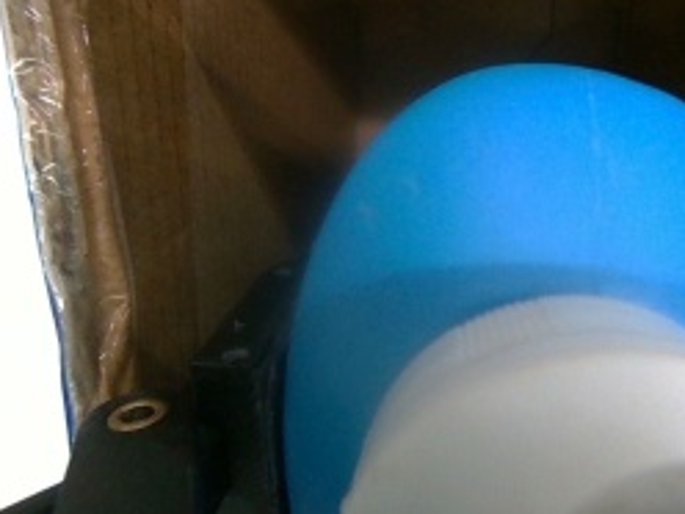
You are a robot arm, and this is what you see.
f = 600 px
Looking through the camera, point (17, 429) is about 30.6 cm away.
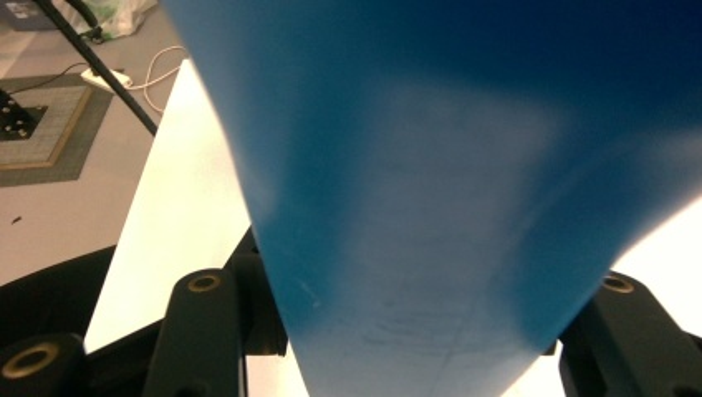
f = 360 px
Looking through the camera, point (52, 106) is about 153.8 cm away.
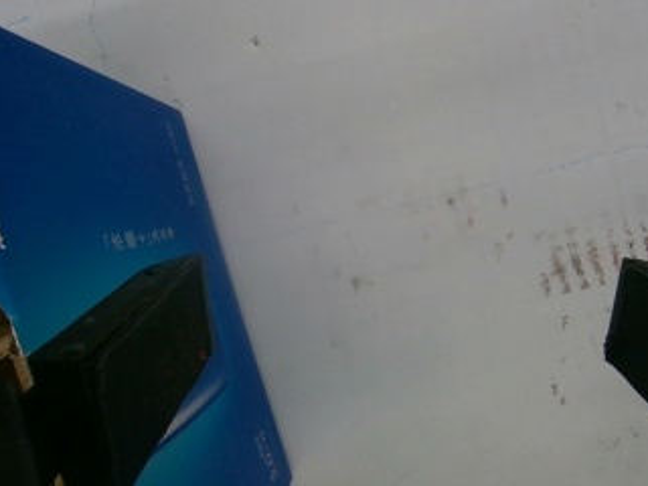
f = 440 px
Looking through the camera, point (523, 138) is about 25.1 cm away.
